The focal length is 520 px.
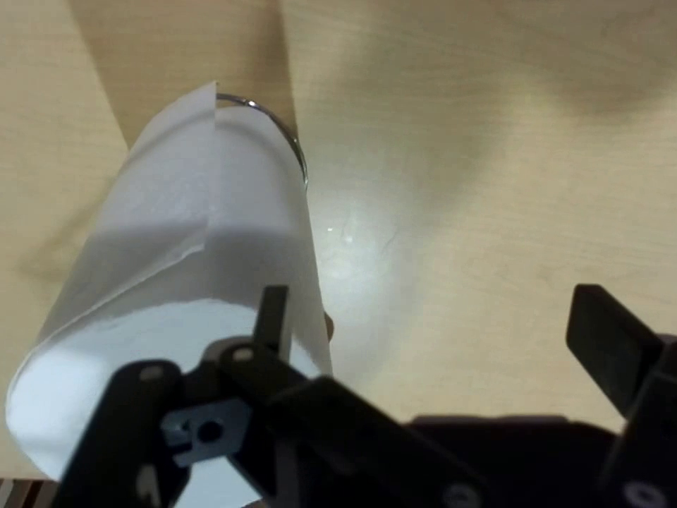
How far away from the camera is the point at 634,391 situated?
0.130 m

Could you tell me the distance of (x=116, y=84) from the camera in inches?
17.11

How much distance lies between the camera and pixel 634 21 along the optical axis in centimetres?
43.6

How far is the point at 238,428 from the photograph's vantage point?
11.6cm

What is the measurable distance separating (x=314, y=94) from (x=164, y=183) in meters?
0.202

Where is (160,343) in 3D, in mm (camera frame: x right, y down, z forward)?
(-72, 36, 208)

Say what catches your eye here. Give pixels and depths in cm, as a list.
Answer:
- tissue roll (171, 282): 20.9 cm
- table (516, 240): 53.5 cm

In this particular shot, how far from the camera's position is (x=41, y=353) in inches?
8.00

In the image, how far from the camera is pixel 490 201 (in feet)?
1.675

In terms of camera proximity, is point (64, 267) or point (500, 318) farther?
point (500, 318)

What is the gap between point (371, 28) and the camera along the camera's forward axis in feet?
1.397

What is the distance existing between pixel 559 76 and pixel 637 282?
0.851 ft

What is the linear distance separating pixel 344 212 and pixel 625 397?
38.8 centimetres

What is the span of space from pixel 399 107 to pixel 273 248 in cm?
24.6

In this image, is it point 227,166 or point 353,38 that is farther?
point 353,38

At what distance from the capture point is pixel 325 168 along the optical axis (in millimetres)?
484

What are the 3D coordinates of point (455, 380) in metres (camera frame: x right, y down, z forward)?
(0.141, 0.154, 0.627)

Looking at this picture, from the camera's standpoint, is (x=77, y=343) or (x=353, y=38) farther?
(x=353, y=38)
